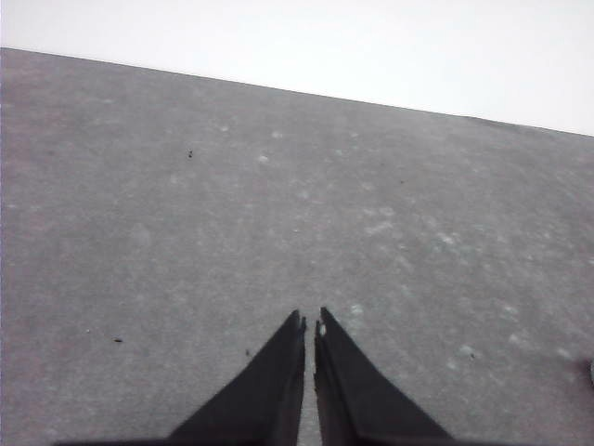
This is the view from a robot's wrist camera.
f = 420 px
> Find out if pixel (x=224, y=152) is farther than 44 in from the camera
No.
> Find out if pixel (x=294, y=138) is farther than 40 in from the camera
No.
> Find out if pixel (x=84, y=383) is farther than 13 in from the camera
No.
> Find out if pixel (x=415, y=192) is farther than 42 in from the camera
No.
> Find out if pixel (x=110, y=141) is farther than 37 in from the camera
No.
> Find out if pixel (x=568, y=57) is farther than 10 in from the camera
Yes.
